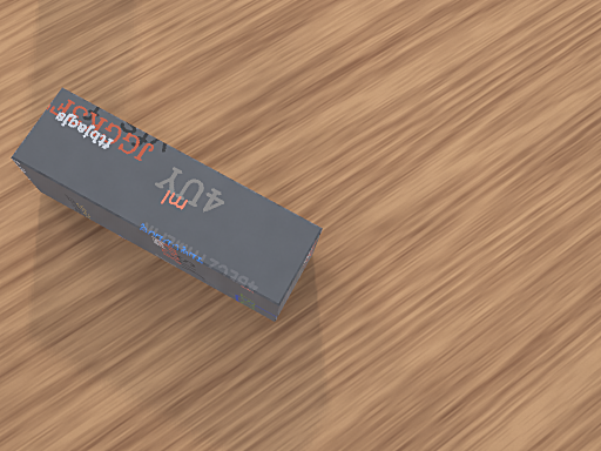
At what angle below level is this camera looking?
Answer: 73°.
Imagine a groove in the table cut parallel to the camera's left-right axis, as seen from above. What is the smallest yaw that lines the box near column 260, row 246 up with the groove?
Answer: 28°.
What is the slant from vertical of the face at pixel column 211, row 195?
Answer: 90°.
